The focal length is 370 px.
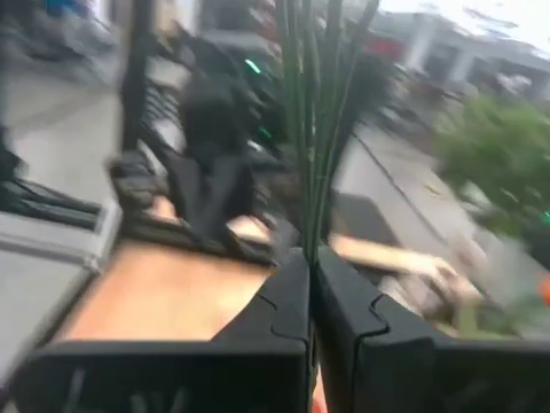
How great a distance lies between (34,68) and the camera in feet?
13.814

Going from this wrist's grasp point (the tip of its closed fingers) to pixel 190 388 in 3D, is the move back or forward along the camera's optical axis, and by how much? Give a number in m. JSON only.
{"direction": "back", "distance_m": 0.076}

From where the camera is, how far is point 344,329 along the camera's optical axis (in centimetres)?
6.5

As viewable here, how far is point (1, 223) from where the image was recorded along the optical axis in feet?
6.149

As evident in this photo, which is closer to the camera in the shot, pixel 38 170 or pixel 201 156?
pixel 201 156

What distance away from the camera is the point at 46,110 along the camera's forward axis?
335.1cm

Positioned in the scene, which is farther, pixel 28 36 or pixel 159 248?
pixel 28 36

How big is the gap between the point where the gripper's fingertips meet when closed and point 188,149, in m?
0.228

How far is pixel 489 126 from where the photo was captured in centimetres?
48.6

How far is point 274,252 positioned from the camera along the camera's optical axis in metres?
0.754

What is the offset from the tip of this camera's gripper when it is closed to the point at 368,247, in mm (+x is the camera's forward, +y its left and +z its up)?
(791, -216, -80)

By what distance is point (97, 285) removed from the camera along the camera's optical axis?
1.912ft

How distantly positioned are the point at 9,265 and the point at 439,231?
3.038m

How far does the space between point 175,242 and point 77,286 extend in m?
0.195

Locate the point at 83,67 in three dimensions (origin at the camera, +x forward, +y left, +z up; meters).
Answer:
(4.354, 2.304, 1.671)

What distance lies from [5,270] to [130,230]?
1.306 metres

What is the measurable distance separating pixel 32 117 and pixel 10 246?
6.203 ft

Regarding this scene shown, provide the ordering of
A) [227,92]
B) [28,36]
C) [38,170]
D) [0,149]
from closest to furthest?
[227,92], [0,149], [38,170], [28,36]

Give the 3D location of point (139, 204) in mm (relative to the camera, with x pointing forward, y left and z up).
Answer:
(346, 128, 2)

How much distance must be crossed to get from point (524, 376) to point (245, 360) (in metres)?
0.026

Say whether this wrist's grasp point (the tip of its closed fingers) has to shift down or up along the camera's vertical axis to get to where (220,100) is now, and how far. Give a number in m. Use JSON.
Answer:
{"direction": "up", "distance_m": 0.106}

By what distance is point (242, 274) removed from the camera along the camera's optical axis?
700 mm

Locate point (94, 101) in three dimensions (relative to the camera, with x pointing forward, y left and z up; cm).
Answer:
(392.7, 194.8, 113.1)

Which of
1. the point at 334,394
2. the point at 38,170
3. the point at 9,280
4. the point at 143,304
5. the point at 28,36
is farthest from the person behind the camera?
the point at 28,36

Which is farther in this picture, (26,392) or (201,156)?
(201,156)

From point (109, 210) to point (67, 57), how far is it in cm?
456.2

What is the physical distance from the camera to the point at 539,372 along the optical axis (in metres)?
0.035
